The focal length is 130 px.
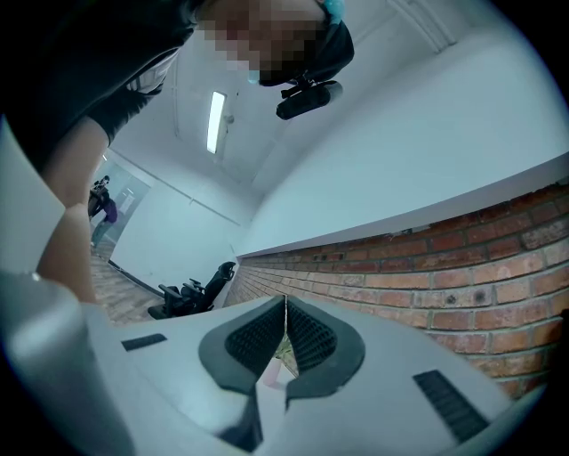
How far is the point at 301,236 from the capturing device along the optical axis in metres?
0.784

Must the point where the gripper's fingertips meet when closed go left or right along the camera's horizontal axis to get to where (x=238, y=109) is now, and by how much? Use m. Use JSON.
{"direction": "left", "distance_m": 0.720}

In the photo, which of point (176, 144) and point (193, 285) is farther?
point (176, 144)

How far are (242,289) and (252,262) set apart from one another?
430 mm

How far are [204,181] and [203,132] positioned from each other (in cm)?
108.0

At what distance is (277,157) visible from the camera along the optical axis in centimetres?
221.9

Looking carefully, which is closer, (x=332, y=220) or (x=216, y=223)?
(x=332, y=220)

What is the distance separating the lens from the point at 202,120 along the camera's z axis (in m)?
1.989

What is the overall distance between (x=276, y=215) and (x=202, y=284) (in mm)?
2098

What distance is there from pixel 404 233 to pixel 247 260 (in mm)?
2263

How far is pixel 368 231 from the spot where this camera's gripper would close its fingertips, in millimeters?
480

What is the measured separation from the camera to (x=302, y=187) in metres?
1.206

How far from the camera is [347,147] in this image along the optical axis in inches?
32.40

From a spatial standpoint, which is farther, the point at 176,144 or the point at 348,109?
the point at 176,144

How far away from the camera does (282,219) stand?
4.110ft

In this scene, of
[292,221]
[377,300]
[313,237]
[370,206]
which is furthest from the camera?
[292,221]

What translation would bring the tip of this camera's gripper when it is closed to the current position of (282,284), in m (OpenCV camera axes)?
(-0.019, 0.380, 0.857)

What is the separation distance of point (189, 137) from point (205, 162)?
0.738 metres

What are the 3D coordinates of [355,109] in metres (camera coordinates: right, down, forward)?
(0.704, -1.185, 1.014)

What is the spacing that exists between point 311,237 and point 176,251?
272.1 centimetres

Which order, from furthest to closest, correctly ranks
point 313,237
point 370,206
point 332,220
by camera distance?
point 313,237 > point 332,220 > point 370,206

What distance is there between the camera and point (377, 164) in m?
0.503

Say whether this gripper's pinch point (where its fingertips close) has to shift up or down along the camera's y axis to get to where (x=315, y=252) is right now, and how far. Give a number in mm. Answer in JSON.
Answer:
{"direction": "down", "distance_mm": 108}

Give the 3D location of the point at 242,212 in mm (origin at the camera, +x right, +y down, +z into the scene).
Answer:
(-995, -333, 2986)

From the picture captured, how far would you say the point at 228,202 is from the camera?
113.65 inches

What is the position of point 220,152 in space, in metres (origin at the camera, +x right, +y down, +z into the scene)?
(-1.418, -1.603, 2.522)

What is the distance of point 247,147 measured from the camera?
2.239 m
